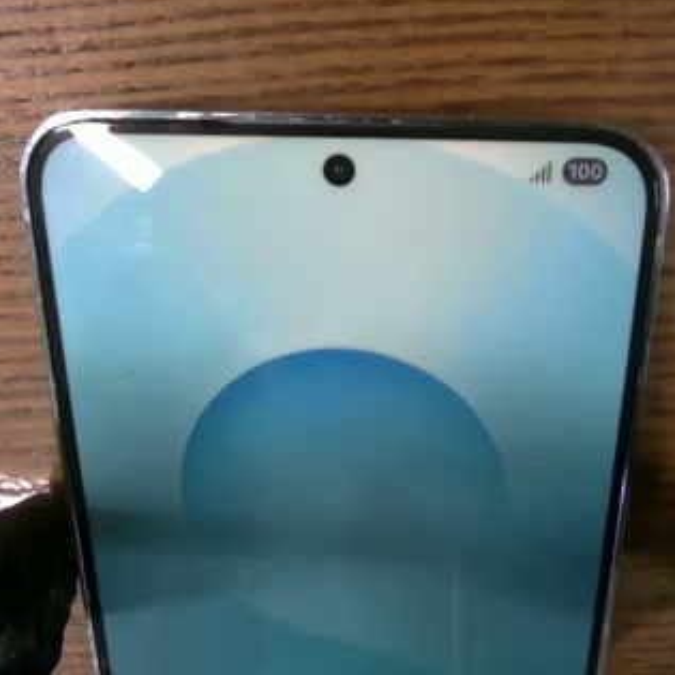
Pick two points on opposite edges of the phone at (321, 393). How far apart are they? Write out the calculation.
Real size ≈ 7.1 cm
Edges: (54, 393), (639, 393)
Apparent size = 639 - 54 = 585 px
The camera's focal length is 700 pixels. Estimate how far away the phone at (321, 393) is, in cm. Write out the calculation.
Distance from the camera = focal length × real size / apparent size = 700 × 7.1 / 585 = 8.5 cm
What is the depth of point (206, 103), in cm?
8.1
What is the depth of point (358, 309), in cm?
8.1
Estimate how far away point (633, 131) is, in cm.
8.2
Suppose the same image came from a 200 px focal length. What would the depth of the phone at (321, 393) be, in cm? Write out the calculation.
Distance from the camera = focal length × real size / apparent size = 200 × 7.1 / 585 = 2.4 cm
